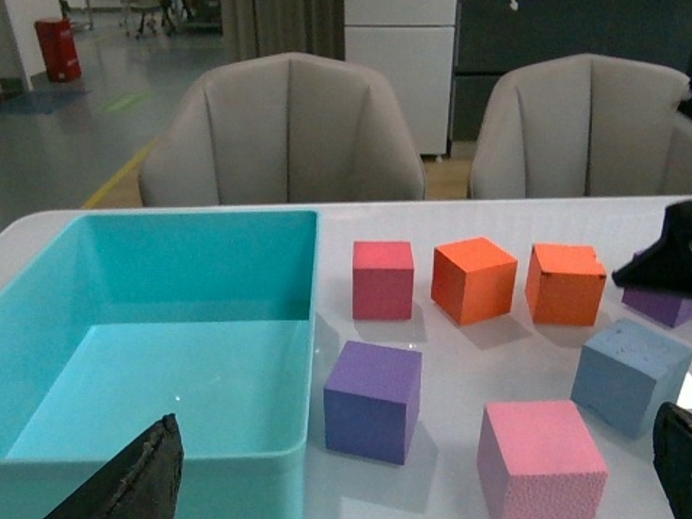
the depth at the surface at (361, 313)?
57.4 centimeters
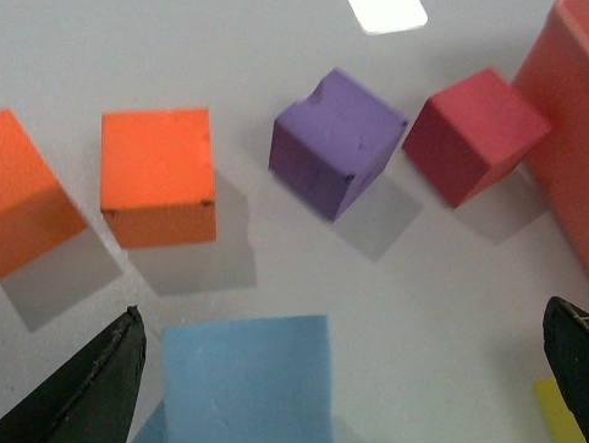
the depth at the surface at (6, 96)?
33.0 centimeters
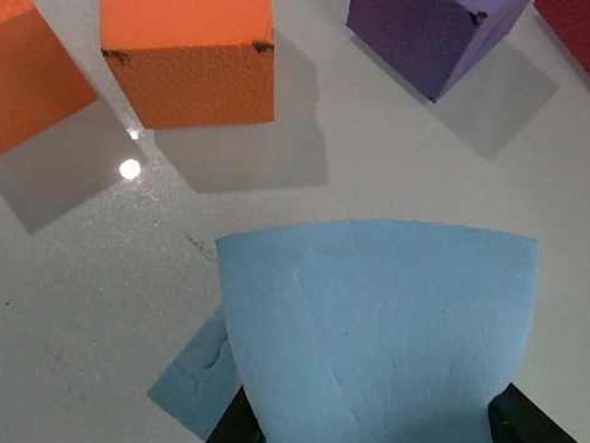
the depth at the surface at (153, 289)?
21.1 centimeters
